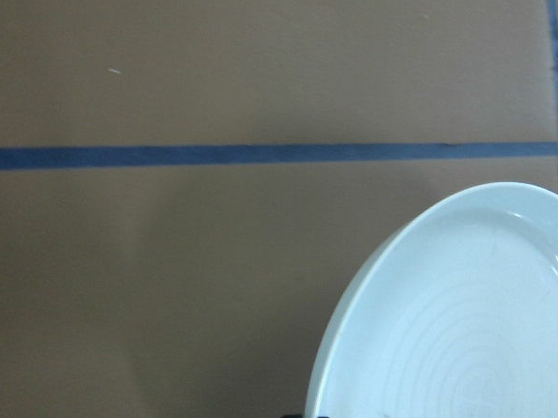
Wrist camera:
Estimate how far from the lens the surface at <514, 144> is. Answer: 28.8 centimeters
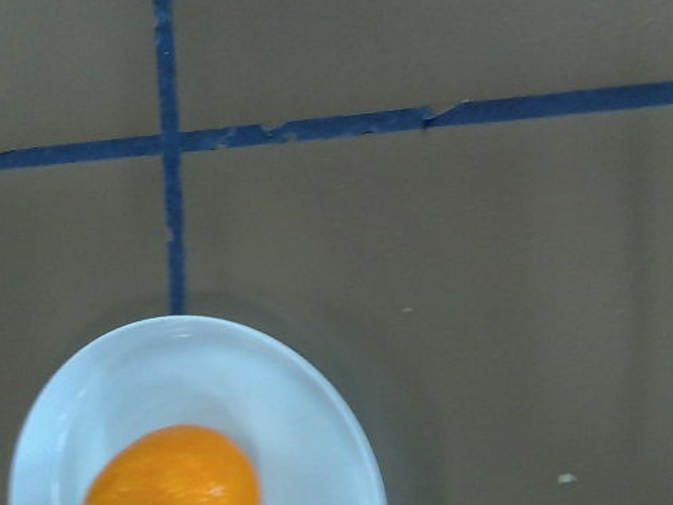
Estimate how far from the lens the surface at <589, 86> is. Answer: 28.0 centimeters
